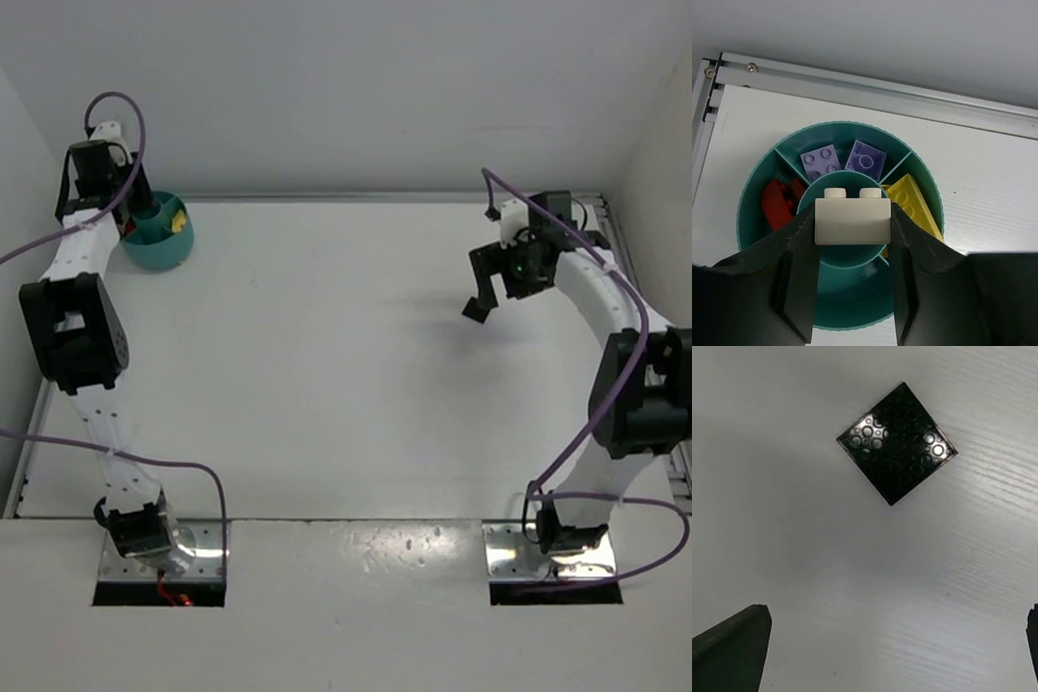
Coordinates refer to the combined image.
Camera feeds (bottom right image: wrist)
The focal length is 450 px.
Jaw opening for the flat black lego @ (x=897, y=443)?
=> 4.8 centimeters
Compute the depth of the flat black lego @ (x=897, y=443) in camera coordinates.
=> 24.4 centimeters
